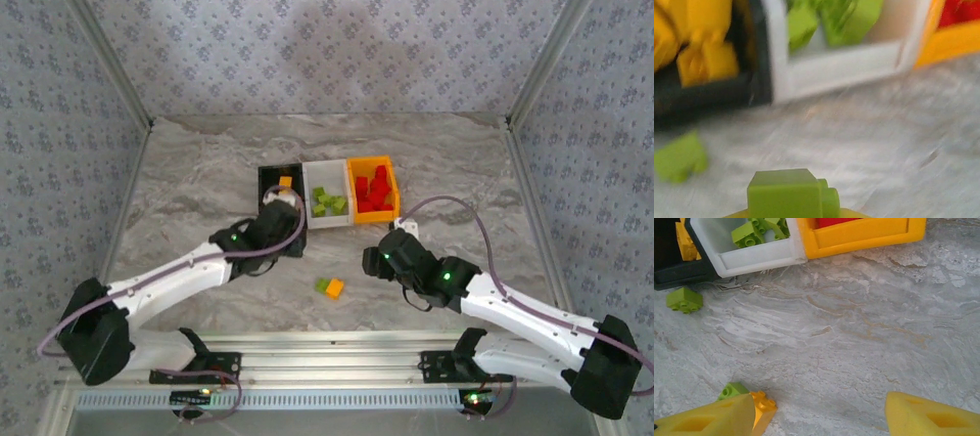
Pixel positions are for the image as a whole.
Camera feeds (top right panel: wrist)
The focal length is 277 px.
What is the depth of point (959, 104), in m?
0.27
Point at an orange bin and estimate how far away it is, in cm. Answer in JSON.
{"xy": [957, 39], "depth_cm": 22.7}
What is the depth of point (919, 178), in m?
0.24
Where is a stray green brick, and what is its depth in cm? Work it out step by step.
Location: (679, 157)
Edges: (656, 172), (704, 147)
Apparent size = sqrt((704 - 656)**2 + (172 - 147)**2) = 54 px
True size ~ 3.3 cm
Distance = focal length * true size / apparent size = 277 * 3.3 / 54 = 16.9 cm
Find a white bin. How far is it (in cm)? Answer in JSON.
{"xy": [845, 67], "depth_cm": 20.4}
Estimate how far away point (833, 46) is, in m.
0.24
